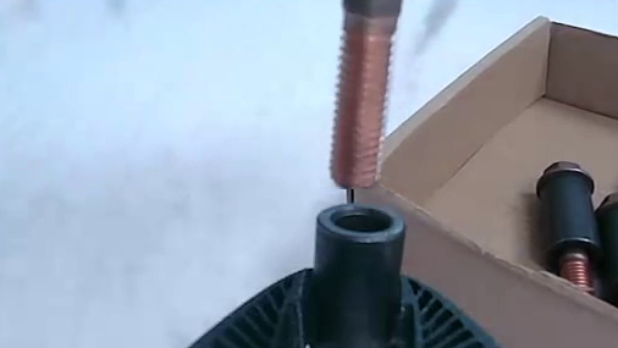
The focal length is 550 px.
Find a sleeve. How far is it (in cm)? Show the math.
Location: (359, 327)
Endpoints: (310, 289), (400, 300)
Size in the image = sqrt((400 - 310)**2 + (300 - 289)**2) = 91 px
Actual size ~ 2.1 cm
Depth = focal length * actual size / size in the image = 550 * 2.1 / 91 = 12.7 cm
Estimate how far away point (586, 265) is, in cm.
19.7
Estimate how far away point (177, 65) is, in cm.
33.2
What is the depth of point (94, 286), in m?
0.209
